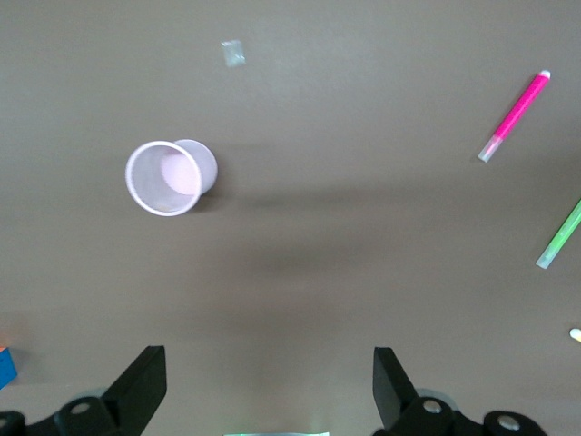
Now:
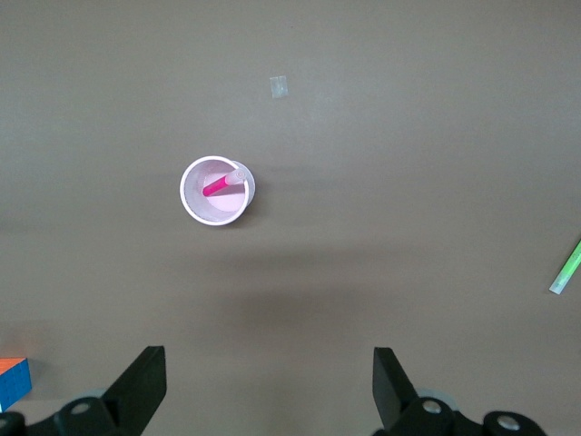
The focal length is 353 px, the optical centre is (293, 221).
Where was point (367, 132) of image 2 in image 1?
[335, 101]
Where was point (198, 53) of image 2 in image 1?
[138, 17]
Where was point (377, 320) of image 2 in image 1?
[354, 300]
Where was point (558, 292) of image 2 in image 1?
[545, 266]
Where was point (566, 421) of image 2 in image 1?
[547, 388]
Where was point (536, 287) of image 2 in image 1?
[522, 262]
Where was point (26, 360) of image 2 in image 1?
[7, 349]
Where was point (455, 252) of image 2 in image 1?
[435, 229]
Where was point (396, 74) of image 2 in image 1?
[366, 31]
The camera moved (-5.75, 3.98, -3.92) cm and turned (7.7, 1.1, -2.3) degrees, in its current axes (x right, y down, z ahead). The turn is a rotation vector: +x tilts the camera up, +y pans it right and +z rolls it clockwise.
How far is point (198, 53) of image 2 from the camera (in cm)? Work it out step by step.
Match in image 1: (138, 17)
Lens distortion: small
With the camera's turn undone = (138, 17) rotated by (-7.7, -1.1, 2.3) degrees = (147, 69)
Shift in x = 147 - 198 = -51 px
Pixels from centre = 147 - 293 = -146 px
Depth = (focal length * move right - pixels from centre * move ahead) / shift = (353 * (-5.75) - (-146) * (-3.92)) / (-51) = (-2029.75 - 572.32) / (-51) = -2602.07 / (-51) = 51.0 cm
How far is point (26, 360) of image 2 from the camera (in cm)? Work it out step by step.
Match in image 1: (7, 349)
Lens distortion: small
With the camera's turn undone = (7, 349) rotated by (-7.7, -1.1, 2.3) degrees = (-28, 396)
Shift in x = -28 - 26 = -54 px
Pixels from centre = -28 - 293 = -321 px
Depth = (focal length * move right - pixels from centre * move ahead) / shift = (353 * (-5.75) - (-321) * (-3.92)) / (-54) = (-2029.75 - 1258.32) / (-54) = -3288.07 / (-54) = 60.9 cm
